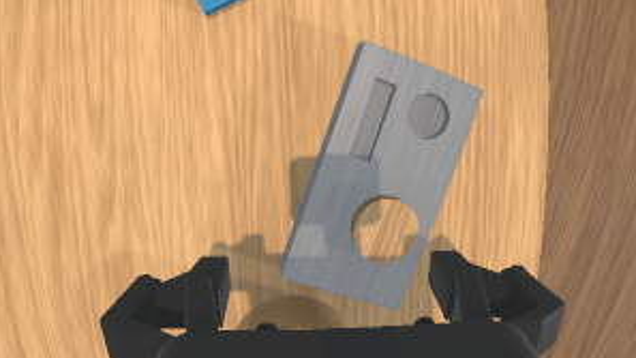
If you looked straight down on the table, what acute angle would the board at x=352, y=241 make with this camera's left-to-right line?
70°

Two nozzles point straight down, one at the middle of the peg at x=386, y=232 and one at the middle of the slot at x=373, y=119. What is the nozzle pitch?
4.9 cm

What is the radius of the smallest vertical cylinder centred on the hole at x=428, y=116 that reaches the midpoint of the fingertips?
6.9 cm

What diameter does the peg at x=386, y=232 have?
3.0 cm

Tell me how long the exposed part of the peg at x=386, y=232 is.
0.8 cm

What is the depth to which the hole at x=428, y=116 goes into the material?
0.7 cm

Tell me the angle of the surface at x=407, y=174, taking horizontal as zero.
0°

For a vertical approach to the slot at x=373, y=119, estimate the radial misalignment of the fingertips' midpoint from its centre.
5.0 cm

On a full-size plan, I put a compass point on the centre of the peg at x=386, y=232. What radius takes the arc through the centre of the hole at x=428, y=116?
5.4 cm

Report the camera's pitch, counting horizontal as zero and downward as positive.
78°

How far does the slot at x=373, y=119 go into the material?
0.7 cm

